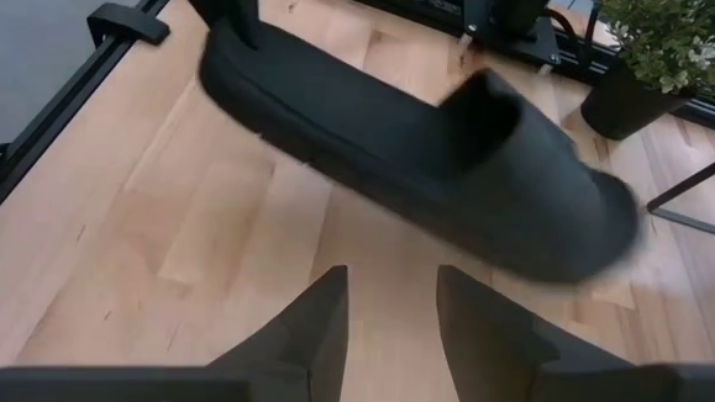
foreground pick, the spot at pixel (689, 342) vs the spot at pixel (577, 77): The spot at pixel (689, 342)
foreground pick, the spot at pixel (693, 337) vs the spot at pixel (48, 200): The spot at pixel (48, 200)
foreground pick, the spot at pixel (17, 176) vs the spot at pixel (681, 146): The spot at pixel (17, 176)
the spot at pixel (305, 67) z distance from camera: 24.1 cm
